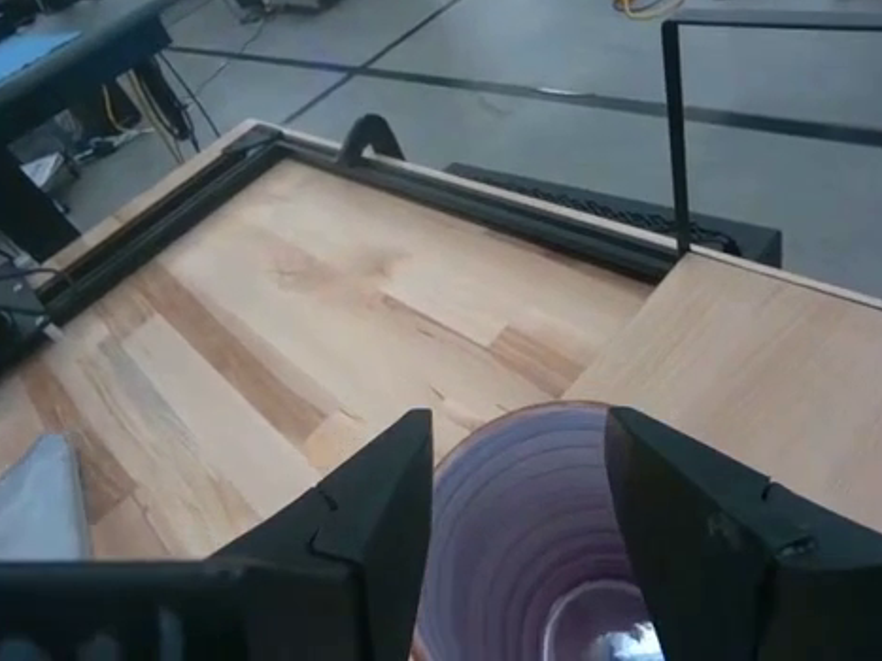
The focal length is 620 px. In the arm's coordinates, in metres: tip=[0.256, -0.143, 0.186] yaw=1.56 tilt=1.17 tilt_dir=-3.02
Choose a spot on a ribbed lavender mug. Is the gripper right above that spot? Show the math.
Ribbed lavender mug: pixel (531, 597)
Spot straight below the gripper: below the picture
Offset right in the picture ≈ -0.024 m
Offset up in the picture ≈ 0.022 m
Picture right, in the arm's axes = (cos(yaw), sin(yaw)) = (cos(1.56), sin(1.56)) = (0.011, 1.000)
Picture up, in the arm's axes = (-sin(yaw), cos(yaw)) = (-1.000, 0.011)
Move = offset right × picture right + offset up × picture up = -0.024 × (0.011, 1.000) + 0.022 × (-1.000, 0.011) = (-0.022, -0.024) m
Target = tip + move = (0.256, -0.143) + (-0.022, -0.024) = (0.234, -0.167) m
Length of the move = √((-0.022)² + (-0.024)²) = 0.033 m
Lined up (within 0.02 m)? 0.033 ≥ 0.02, so no
